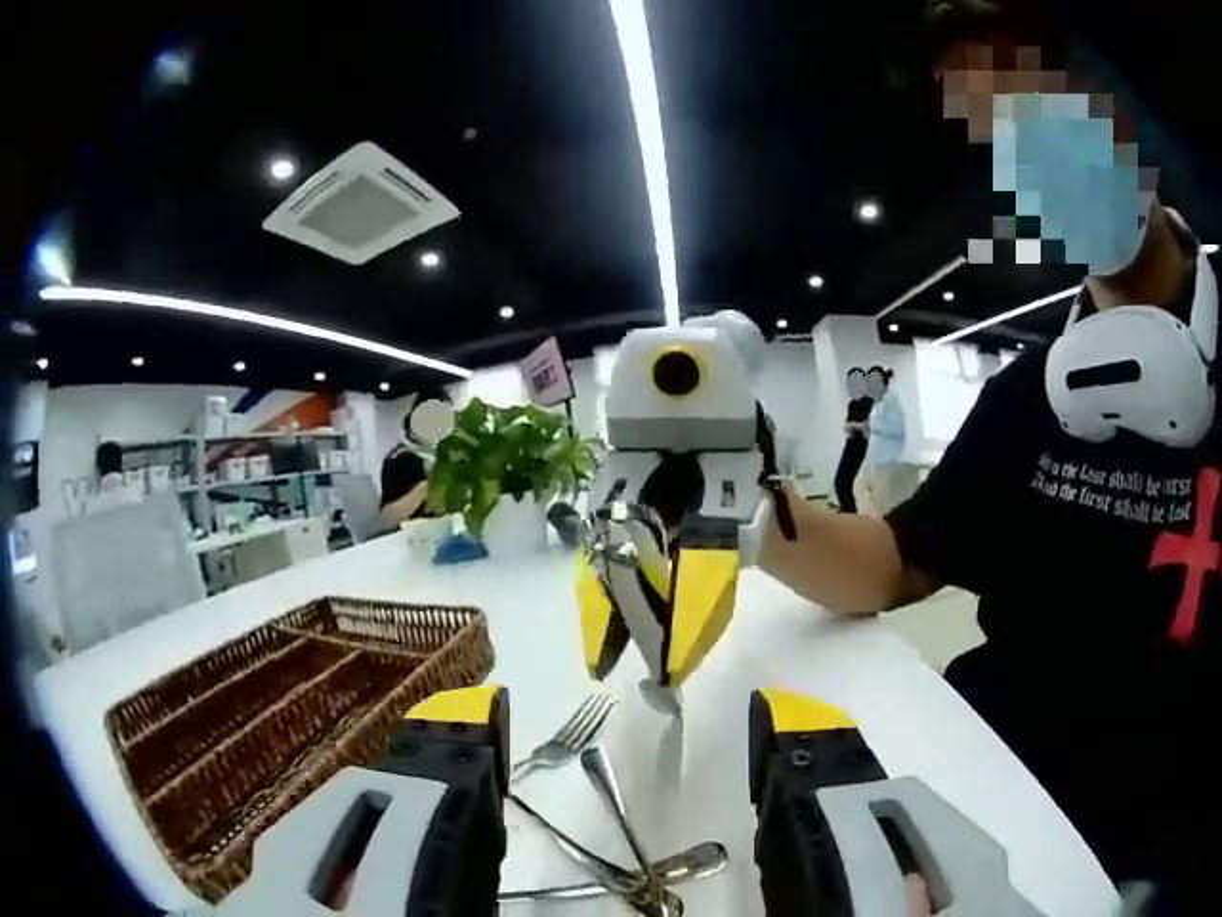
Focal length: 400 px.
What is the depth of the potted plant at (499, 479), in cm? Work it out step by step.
Actual size ≈ 25.8 cm
Edge pixels: (467, 528), (546, 411)
Size in the image = √((546 - 467)² + (528 - 411)²) = 141 px
Depth = focal length · actual size / size in the image = 400 · 25.8 / 141 = 73.2 cm
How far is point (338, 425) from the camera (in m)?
4.289
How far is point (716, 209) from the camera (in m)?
2.305
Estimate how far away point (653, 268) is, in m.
3.249
